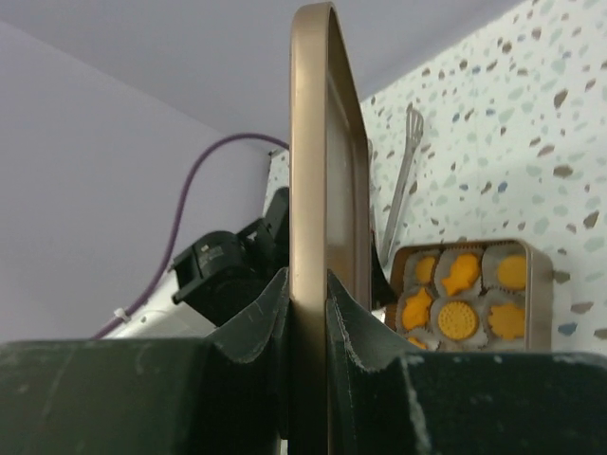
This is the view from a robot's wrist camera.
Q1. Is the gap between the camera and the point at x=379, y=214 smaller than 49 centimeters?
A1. no

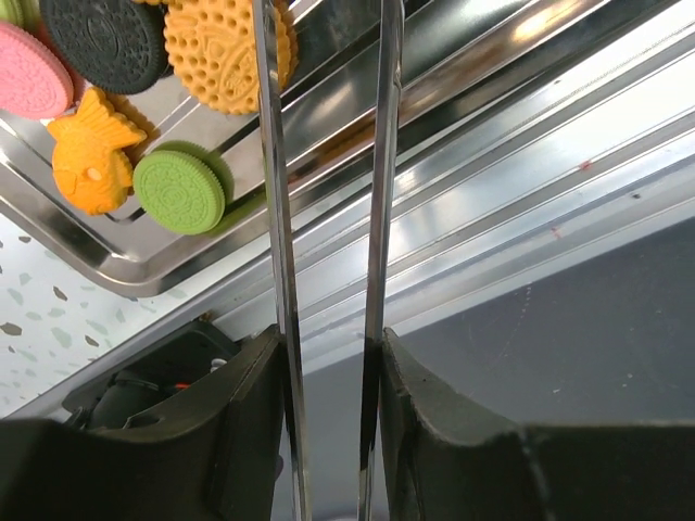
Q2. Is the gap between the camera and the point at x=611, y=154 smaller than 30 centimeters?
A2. yes

